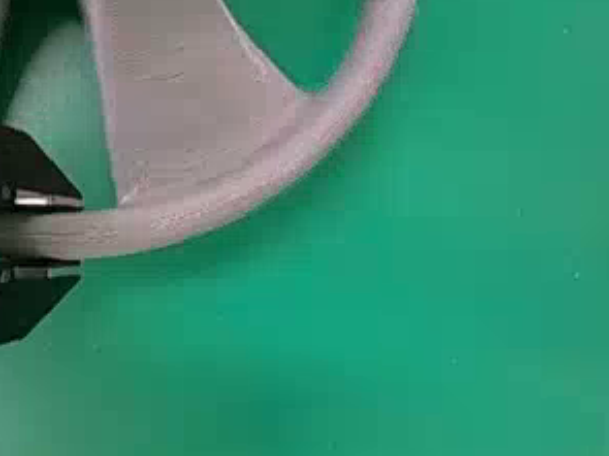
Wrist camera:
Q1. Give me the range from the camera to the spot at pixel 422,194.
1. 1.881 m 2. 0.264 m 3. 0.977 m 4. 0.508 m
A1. 2

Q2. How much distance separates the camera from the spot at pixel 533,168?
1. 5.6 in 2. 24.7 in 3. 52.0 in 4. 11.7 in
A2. 4

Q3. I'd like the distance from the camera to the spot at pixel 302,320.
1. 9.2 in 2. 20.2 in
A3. 1

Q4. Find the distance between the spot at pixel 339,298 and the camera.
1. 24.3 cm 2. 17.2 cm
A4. 1

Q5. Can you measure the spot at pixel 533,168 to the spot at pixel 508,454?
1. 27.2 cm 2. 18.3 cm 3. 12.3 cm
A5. 2

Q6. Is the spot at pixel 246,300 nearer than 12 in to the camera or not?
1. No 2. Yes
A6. 2

